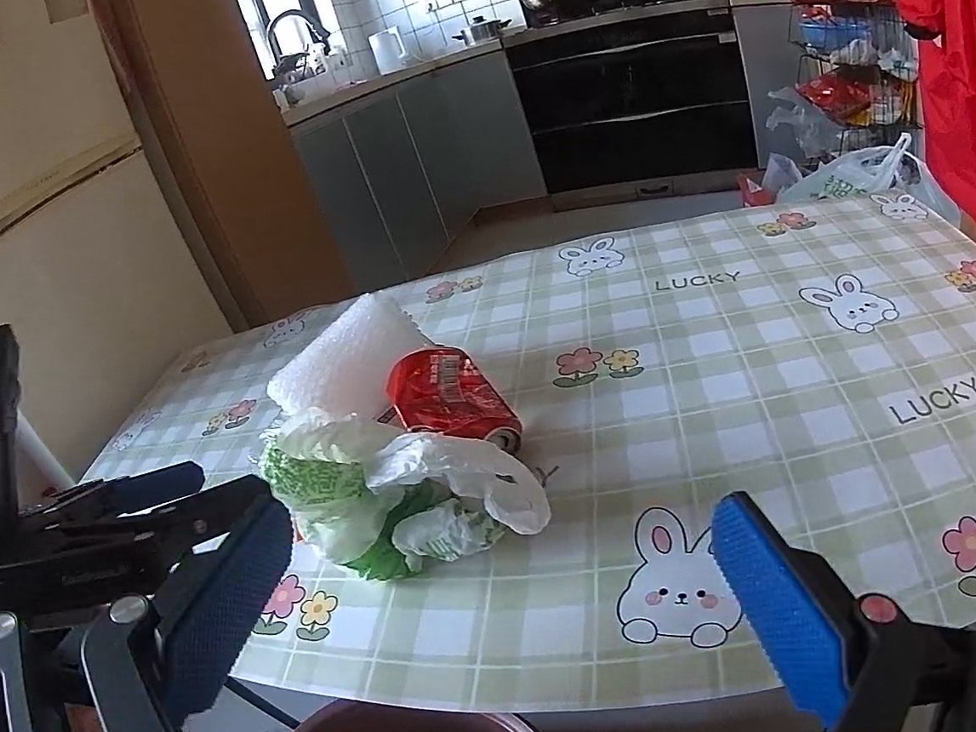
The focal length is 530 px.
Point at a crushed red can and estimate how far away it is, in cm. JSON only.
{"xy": [453, 397], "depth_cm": 40.1}
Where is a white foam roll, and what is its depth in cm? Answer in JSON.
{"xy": [351, 363], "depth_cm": 39.4}
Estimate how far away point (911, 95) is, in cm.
100.0
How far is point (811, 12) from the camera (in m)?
1.05
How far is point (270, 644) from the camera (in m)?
0.30
